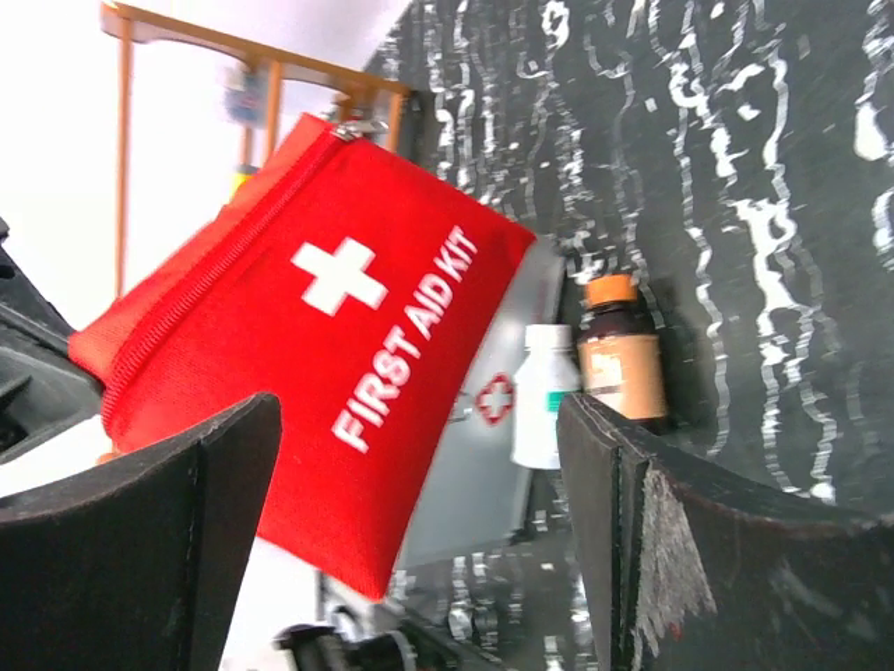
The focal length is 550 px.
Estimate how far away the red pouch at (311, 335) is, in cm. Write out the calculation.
True size ≈ 12.1 cm
Opposite edges: (174, 256), (449, 414)
Size in pixels = sqrt((449 - 174)^2 + (414 - 256)^2) = 317 px
Distance = focal length * true size / size in pixels = 550 * 12.1 / 317 = 21.0 cm
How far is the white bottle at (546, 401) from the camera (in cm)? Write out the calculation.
True size ≈ 9.8 cm
Opposite edges: (544, 469), (549, 325)
Size in pixels = sqrt((549 - 544)^2 + (469 - 325)^2) = 144 px
Distance = focal length * true size / size in pixels = 550 * 9.8 / 144 = 37.4 cm
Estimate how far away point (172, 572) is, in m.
0.09
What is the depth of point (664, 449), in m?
0.10
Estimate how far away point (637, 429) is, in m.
0.11
